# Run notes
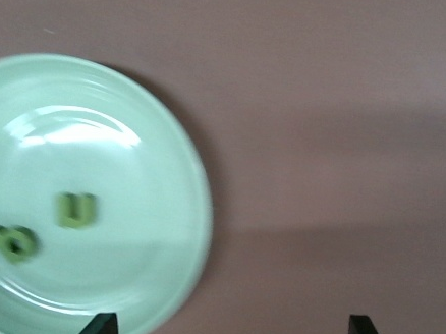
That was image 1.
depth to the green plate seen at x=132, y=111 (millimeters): 265
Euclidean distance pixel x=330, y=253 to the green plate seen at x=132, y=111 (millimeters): 169
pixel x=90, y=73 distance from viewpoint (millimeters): 257
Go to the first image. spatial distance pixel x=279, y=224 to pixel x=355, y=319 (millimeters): 143
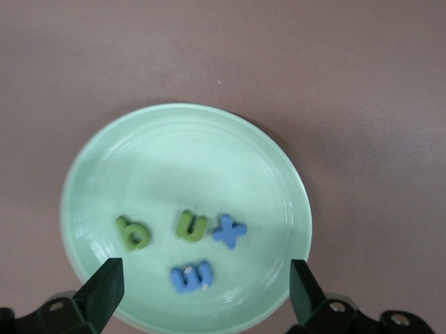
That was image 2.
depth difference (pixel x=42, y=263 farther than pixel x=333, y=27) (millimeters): 62
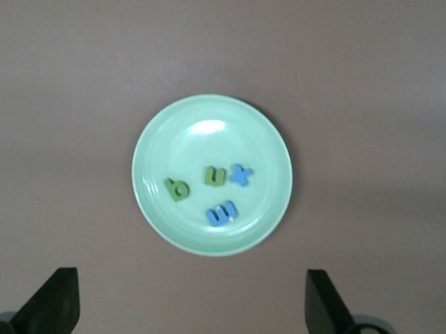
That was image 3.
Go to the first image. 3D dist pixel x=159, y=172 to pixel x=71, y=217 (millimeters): 69
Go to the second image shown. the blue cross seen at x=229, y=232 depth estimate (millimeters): 240
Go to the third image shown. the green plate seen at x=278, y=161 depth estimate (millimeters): 466
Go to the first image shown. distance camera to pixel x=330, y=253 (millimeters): 279
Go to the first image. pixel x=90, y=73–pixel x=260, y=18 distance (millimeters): 114
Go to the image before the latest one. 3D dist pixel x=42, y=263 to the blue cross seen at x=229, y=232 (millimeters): 186
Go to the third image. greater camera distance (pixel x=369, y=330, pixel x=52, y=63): pixel x=52, y=63
